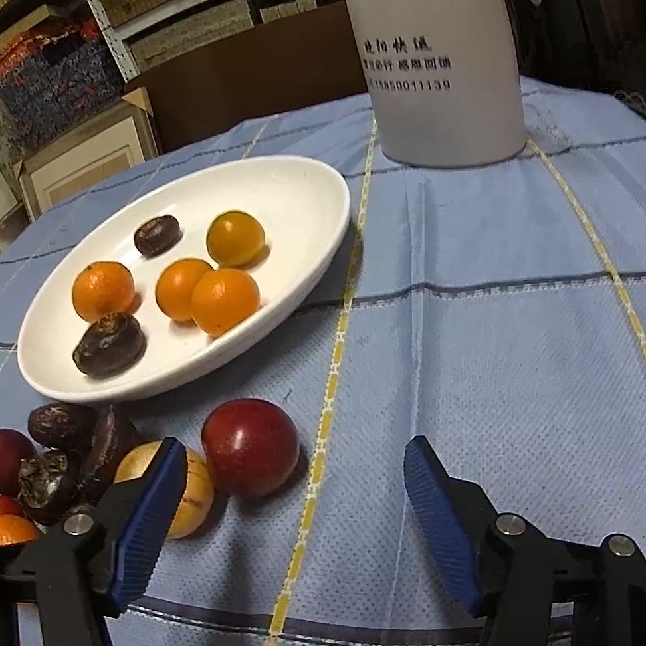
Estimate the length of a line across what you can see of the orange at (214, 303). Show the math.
Physical size: about 3.7 cm
Edges: (192, 318), (252, 279)
Apparent size = sqrt((252 - 192)^2 + (318 - 279)^2) = 72 px
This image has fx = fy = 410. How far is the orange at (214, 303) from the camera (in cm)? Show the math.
Depth = focal length * physical size / apparent size = 410 * 3.7 / 72 = 21.1 cm
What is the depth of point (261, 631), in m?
0.116
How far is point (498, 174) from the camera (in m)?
0.273
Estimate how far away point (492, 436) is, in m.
0.144
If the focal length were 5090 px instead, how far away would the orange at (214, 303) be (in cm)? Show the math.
Depth = focal length * physical size / apparent size = 5090 * 3.7 / 72 = 261.6 cm
